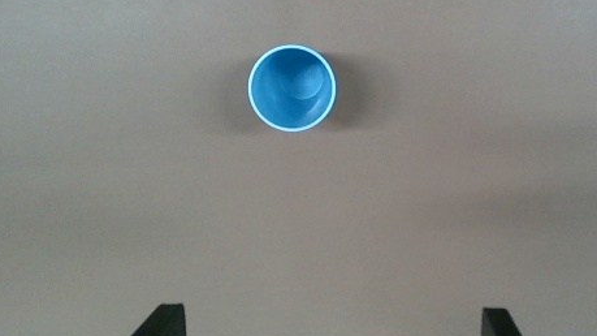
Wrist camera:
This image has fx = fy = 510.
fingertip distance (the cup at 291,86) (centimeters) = 41.3
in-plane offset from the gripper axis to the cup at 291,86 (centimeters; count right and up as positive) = [-7.3, 6.7]
